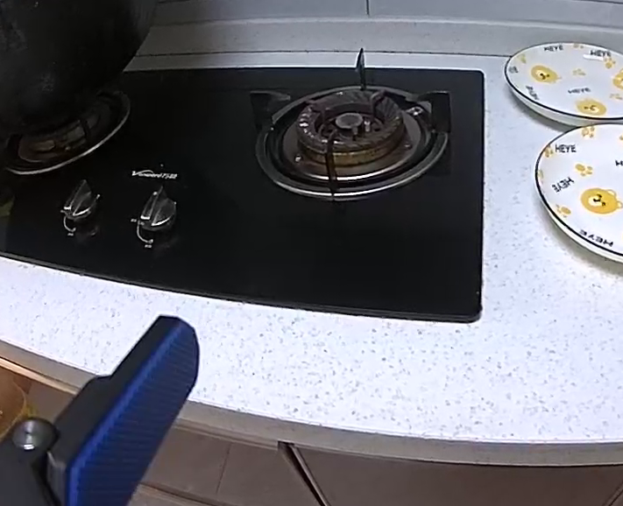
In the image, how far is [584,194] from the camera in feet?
1.482

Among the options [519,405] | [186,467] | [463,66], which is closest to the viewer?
[519,405]

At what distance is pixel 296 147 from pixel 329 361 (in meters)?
0.256

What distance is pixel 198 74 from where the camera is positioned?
734 millimetres

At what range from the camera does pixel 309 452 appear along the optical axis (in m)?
0.429

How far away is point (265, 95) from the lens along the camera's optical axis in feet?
2.146

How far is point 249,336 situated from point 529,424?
0.696 ft

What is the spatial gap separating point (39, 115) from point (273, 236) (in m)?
0.304

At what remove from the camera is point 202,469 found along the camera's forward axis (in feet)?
1.794

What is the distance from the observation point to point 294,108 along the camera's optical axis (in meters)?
0.614

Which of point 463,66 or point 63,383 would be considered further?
point 463,66

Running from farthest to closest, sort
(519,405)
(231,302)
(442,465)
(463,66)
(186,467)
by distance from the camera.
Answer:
(463,66) → (186,467) → (231,302) → (442,465) → (519,405)

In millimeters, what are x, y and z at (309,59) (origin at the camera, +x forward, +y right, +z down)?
(717, -8, -266)

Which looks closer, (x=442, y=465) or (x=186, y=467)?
(x=442, y=465)

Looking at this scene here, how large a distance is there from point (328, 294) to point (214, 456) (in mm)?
209

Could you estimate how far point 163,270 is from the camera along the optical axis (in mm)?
470

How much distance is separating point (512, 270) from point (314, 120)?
0.888ft

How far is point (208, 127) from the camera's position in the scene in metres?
0.626

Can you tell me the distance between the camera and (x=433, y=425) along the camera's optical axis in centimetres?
33.6

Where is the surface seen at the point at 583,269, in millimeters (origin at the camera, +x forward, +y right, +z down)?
(401, 218, 19)

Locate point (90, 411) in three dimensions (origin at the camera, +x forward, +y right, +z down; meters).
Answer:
(0.087, -0.039, 0.029)

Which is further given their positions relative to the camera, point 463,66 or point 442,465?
point 463,66

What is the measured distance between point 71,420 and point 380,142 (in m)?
0.476
